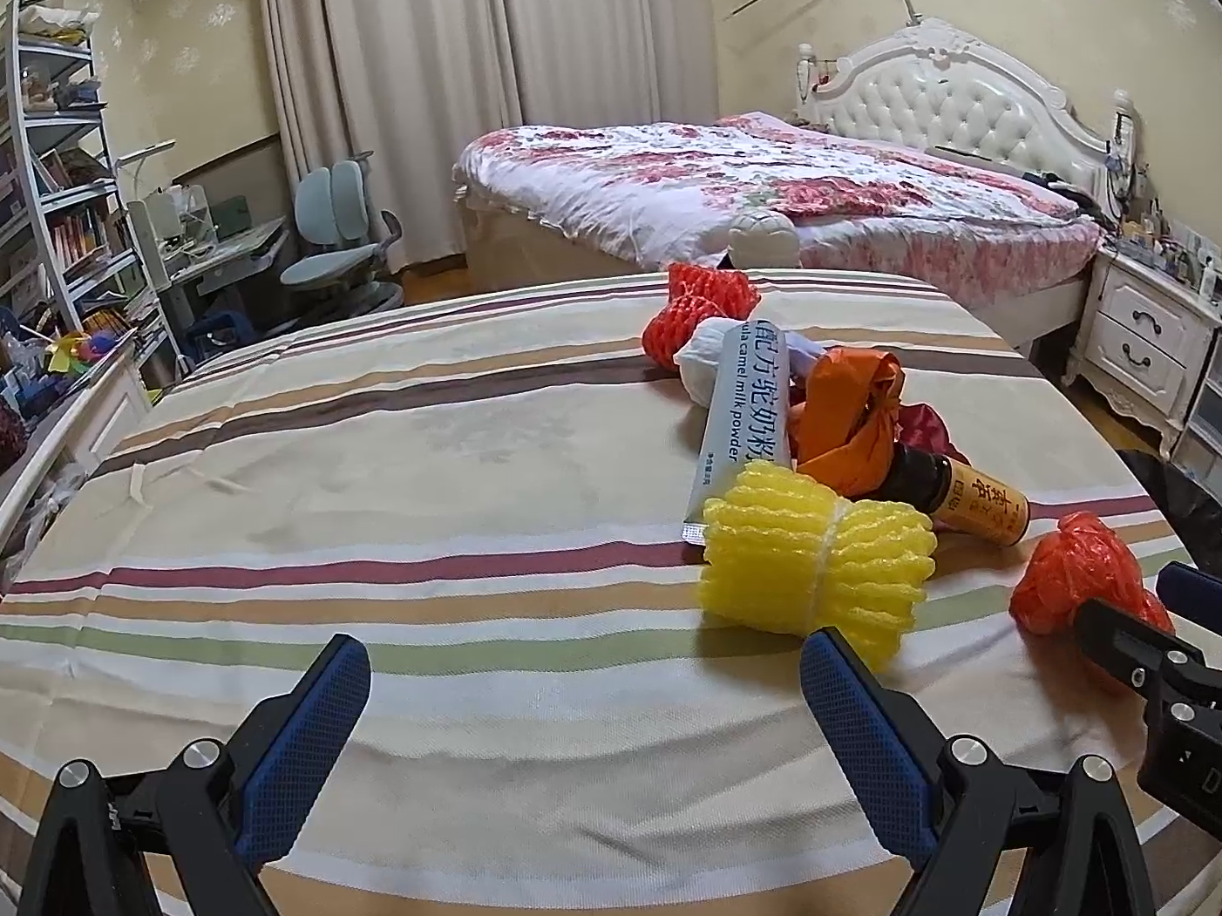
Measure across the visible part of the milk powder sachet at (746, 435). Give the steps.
Real size ~ 3.2 cm
Edge pixels: (705, 427), (788, 444)
Apparent size = sqrt((788 - 705)**2 + (444 - 427)**2) = 85 px
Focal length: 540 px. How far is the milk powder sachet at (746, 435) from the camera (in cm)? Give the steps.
Depth = focal length * real size / apparent size = 540 * 3.2 / 85 = 20.3 cm
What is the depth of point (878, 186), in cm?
78.2
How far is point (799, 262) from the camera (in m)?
0.60
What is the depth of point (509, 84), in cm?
213.3
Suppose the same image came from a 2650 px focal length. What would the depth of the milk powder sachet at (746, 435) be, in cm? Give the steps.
Depth = focal length * real size / apparent size = 2650 * 3.2 / 85 = 99.8 cm
